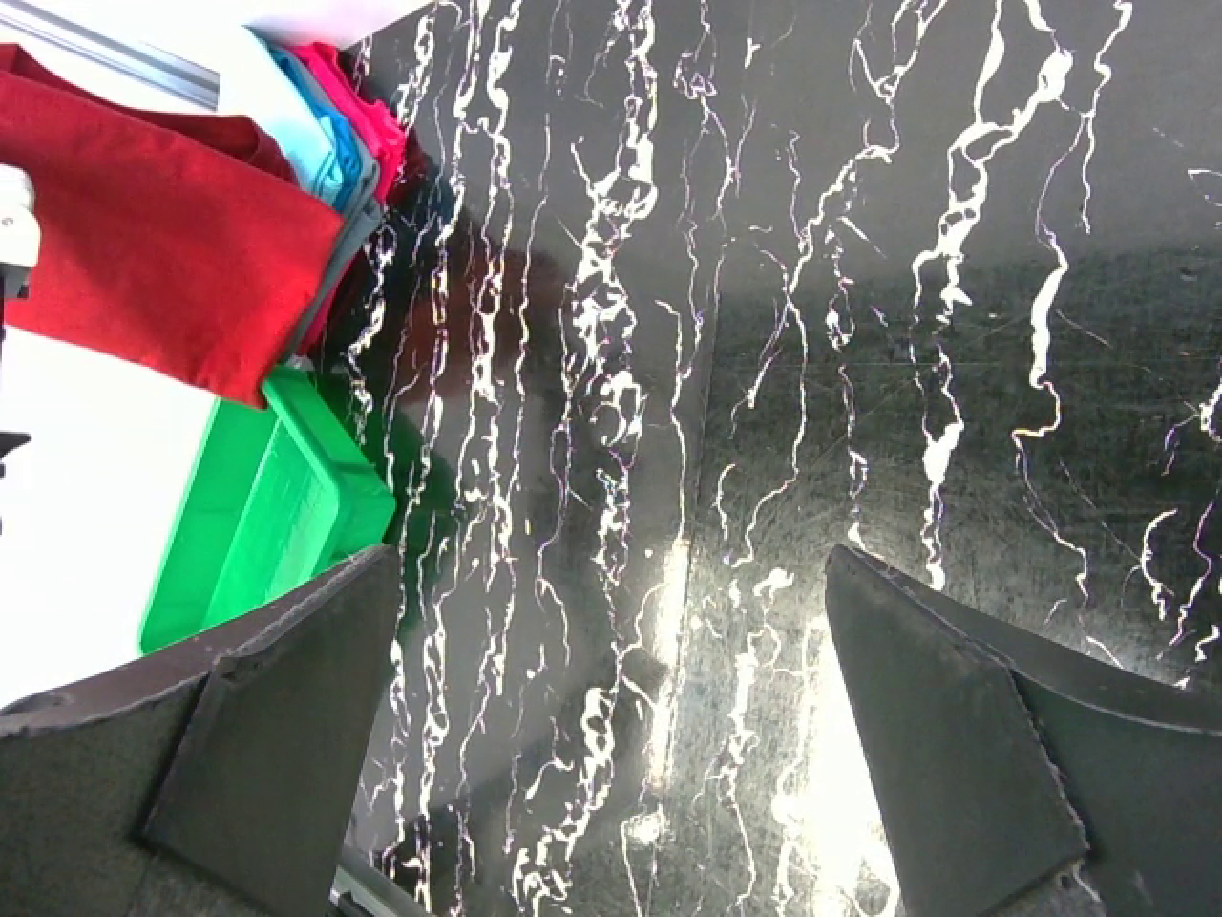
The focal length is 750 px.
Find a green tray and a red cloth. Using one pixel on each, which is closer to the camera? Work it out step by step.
Green tray: at (281, 501), depth ≈ 72.5 cm
Red cloth: at (184, 256), depth ≈ 55.5 cm
Depths: 55.5 < 72.5
Closer: red cloth
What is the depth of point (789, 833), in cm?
36.1
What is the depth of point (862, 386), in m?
0.352
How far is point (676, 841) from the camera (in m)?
0.403
